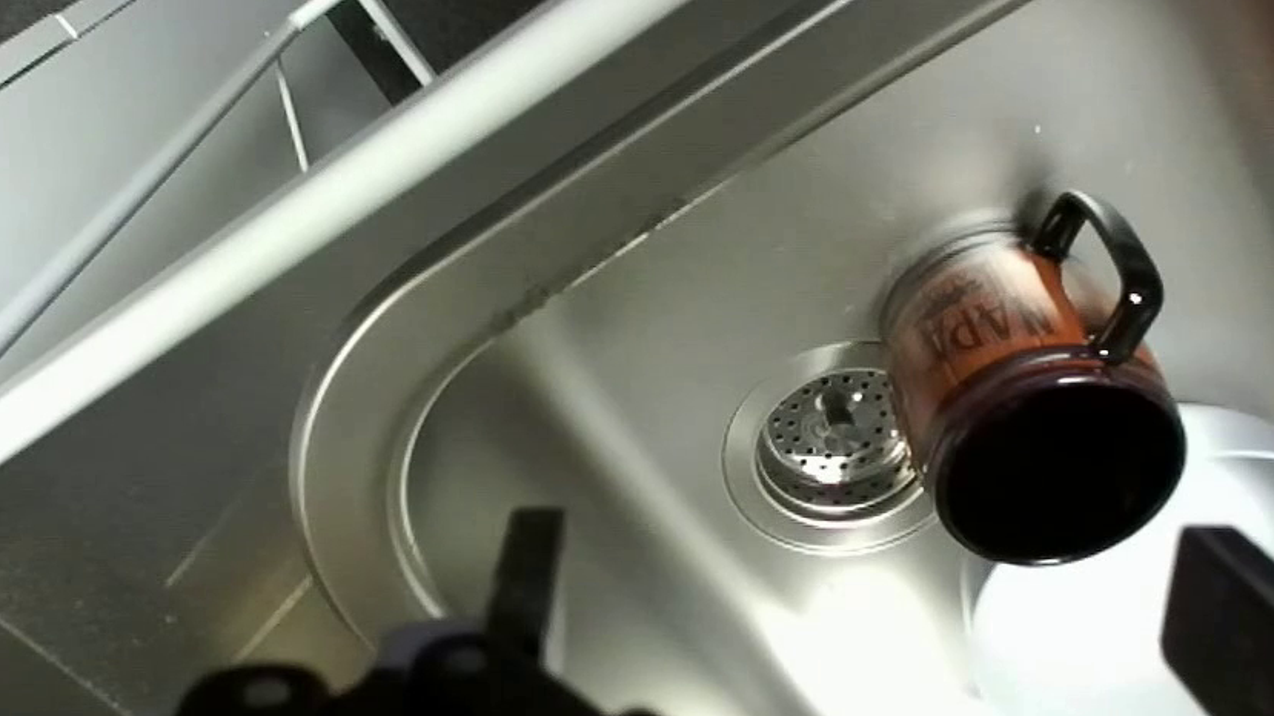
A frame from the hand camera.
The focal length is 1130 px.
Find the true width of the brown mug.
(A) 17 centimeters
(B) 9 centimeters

(B)

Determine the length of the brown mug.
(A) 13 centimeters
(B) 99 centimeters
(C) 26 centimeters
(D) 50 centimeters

(A)

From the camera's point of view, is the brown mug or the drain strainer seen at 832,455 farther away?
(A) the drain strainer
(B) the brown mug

(A)

